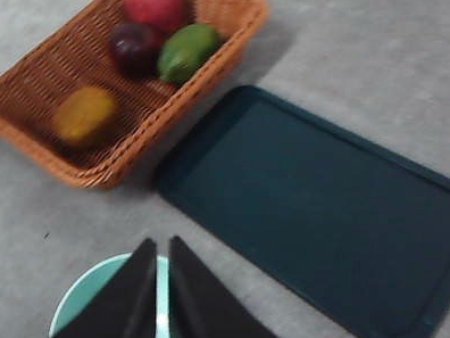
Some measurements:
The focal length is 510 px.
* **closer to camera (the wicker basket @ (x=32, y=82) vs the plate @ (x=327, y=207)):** the plate
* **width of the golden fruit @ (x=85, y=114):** 6.9 cm
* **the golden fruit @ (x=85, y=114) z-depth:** 50.8 cm
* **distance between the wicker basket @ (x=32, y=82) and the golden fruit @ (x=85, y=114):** 10.3 cm
